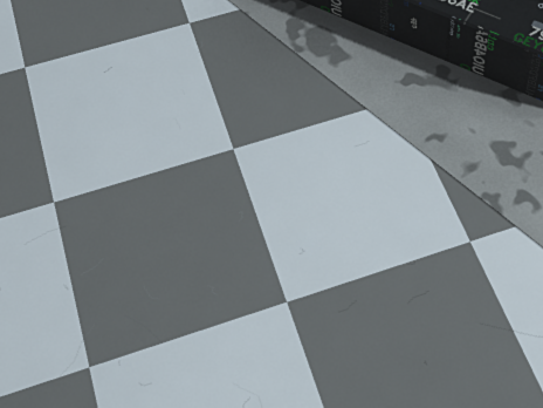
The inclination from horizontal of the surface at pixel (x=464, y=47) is 90 deg.
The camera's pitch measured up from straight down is 32 deg.
